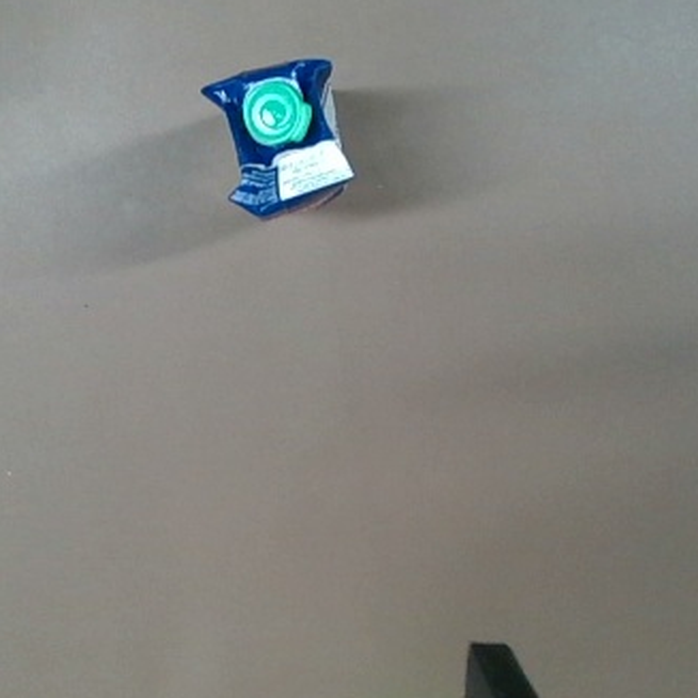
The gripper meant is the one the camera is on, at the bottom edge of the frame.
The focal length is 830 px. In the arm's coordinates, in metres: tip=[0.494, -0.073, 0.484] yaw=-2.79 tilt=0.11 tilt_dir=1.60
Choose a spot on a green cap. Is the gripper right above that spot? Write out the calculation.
Green cap: pixel (276, 112)
Spot straight below the gripper: (284, 334)
Gap right in the image ≈ 0.002 m
Gap up in the image ≈ 0.143 m
Image right, in the arm's axes = (cos(yaw), sin(yaw)) = (cos(-2.79), sin(-2.79)) = (-0.939, -0.344)
Image up, in the arm's axes = (-sin(yaw), cos(yaw)) = (0.344, -0.939)
Move = gap right * image right + gap up * image up = 0.002 * (-0.939, -0.344) + 0.143 * (0.344, -0.939) = (0.047, -0.135) m
Goal = tip + move = (0.494, -0.073) + (0.047, -0.135) = (0.541, -0.208) m
Distance to move = sqrt(0.047^2 + (-0.135)^2) = 0.143 m
Lined up (within 0.02 m)? 0.143 >= 0.02, so no
